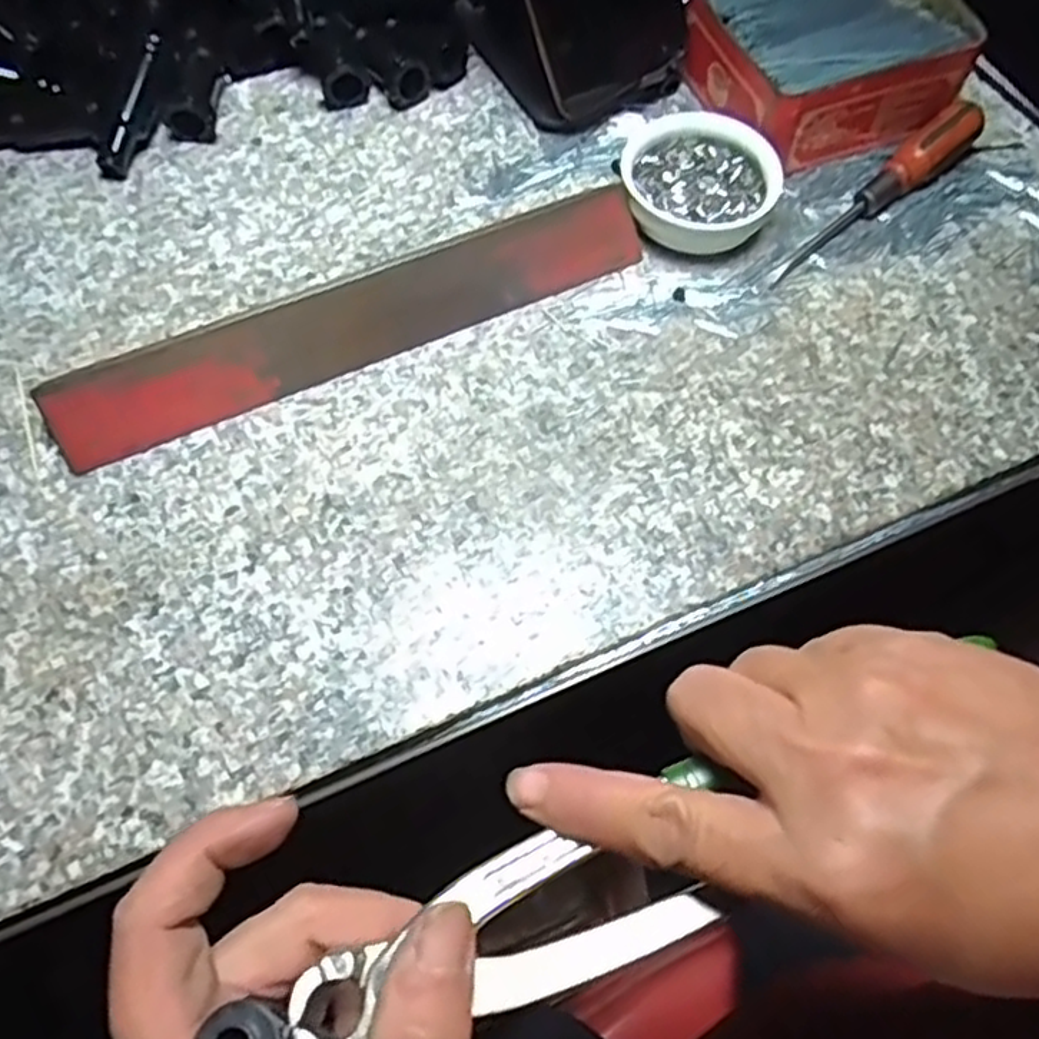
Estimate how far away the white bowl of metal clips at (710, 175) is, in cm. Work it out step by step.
Edges: (619, 177), (784, 177)
Real size ≈ 7.7 cm
Size in pixels = 784 - 619 = 165 px
Focal length ≈ 880 px
Distance = focal length × real size / size in pixels = 880 × 7.7 / 165 = 41.1 cm
